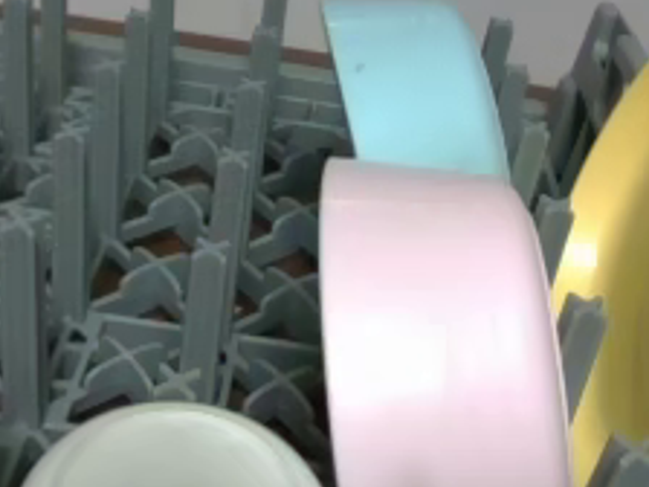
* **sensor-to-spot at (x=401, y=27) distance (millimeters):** 312
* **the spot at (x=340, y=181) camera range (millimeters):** 231
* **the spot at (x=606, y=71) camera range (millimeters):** 439
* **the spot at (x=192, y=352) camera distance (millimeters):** 277
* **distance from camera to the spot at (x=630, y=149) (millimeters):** 350
